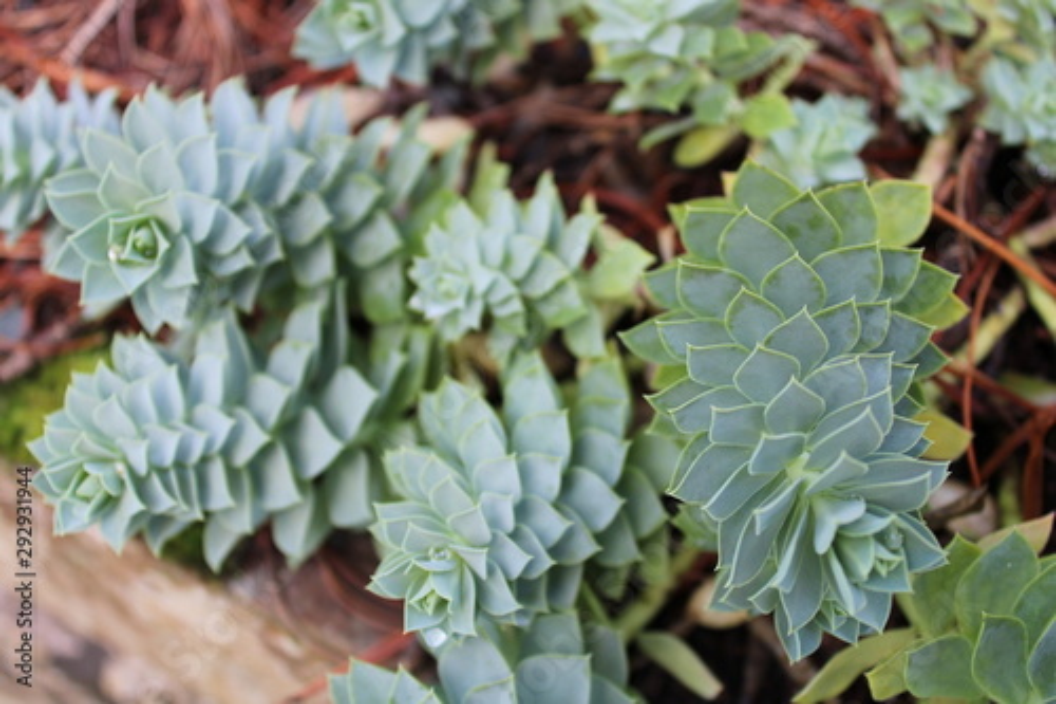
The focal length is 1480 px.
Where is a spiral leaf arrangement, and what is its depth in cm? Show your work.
Position in the image: (799, 398)
Endpoints: (774, 174), (816, 647)
Size in the image = √((816 - 774)² + (647 - 174)²) = 475 px
Physical size ≈ 12.5 cm
Depth = focal length · physical size / size in the image = 1480 · 12.5 / 475 = 38.9 cm
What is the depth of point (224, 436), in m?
0.440
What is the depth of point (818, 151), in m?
0.479
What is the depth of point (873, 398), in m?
0.370
